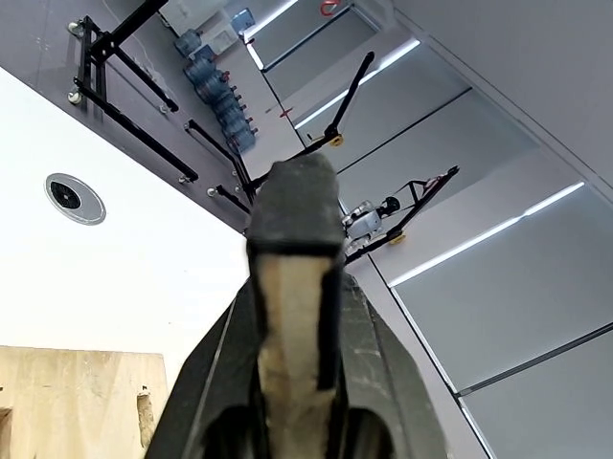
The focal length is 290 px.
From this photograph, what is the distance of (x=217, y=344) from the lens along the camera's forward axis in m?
0.066

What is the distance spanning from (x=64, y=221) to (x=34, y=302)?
0.091m

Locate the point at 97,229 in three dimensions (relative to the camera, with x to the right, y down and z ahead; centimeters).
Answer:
(-21.2, -2.2, 29.6)

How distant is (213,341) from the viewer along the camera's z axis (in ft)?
0.222

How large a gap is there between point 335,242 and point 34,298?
0.858 ft

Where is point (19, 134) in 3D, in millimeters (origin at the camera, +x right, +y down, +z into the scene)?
(-270, -110, 270)

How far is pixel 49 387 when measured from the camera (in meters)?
0.167

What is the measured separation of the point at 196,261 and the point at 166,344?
0.156 meters

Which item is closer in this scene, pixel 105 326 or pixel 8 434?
pixel 8 434

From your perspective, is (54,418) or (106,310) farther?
(106,310)

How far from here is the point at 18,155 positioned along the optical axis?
0.258 m

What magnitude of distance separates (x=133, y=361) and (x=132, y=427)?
46 mm

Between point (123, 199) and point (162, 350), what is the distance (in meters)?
0.193

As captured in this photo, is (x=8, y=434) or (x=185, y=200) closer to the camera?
(x=8, y=434)

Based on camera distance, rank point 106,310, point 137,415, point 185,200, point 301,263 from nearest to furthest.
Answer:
point 301,263 → point 137,415 → point 106,310 → point 185,200

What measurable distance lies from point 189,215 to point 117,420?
0.343 metres

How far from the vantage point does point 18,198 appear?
0.781ft

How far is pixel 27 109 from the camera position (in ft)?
0.965

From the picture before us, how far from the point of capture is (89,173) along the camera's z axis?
328mm

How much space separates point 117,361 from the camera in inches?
8.36

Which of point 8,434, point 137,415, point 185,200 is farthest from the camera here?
point 185,200

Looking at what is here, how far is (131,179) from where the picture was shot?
395 millimetres

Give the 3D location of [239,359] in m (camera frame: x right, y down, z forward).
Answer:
(-0.014, 0.023, 0.063)
